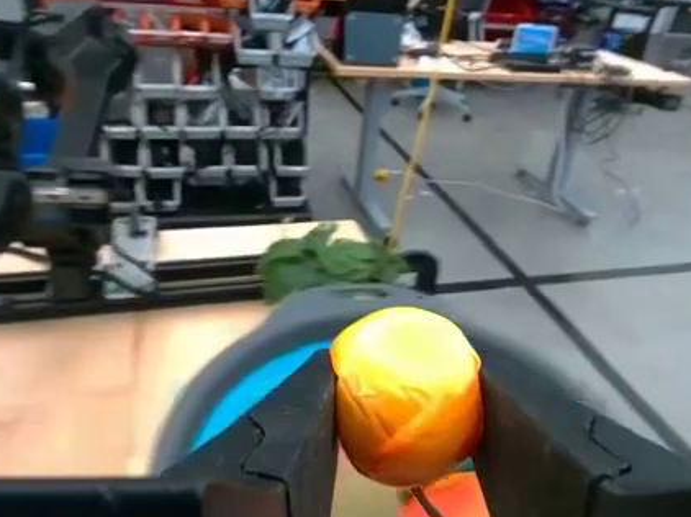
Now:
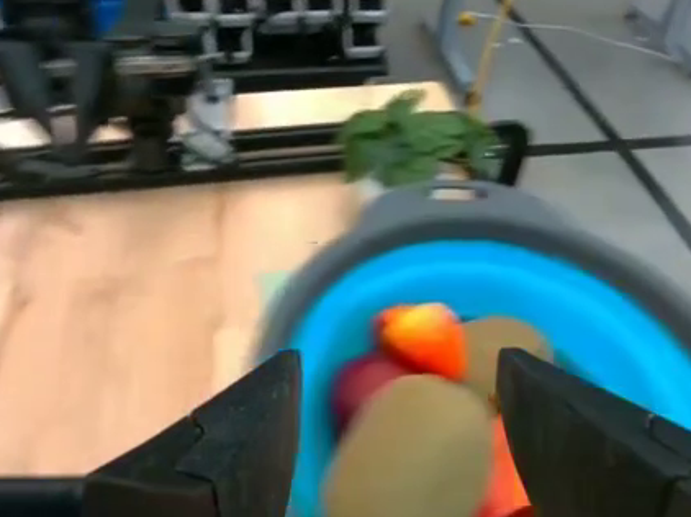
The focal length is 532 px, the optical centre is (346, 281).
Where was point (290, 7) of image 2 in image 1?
[219, 162]
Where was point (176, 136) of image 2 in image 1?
[98, 267]
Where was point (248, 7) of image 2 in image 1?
[179, 161]
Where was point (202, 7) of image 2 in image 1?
[135, 161]
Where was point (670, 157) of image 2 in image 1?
[570, 292]
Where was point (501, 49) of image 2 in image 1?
[413, 201]
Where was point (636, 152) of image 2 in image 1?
[540, 288]
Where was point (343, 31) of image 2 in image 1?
[269, 184]
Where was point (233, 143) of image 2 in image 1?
[156, 273]
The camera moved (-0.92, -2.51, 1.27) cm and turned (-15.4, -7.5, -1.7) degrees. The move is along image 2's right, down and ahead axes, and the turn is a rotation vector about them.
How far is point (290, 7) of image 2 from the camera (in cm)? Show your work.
Same point in image 1: (219, 162)
Lens distortion: small
With the camera's turn undone = (219, 162) rotated by (15.4, 7.5, 1.7) degrees = (288, 0)
Parallax in y = 0 - 7 = -7 px, too small to triangulate
Depth ≈ 207.2 cm
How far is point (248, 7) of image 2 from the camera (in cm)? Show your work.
Same point in image 1: (179, 161)
Lens distortion: small
With the camera's turn undone = (179, 161) rotated by (15.4, 7.5, 1.7) degrees = (246, -1)
Parallax in y = -1 - 7 = -8 px, too small to triangulate
Depth ≈ 202.6 cm
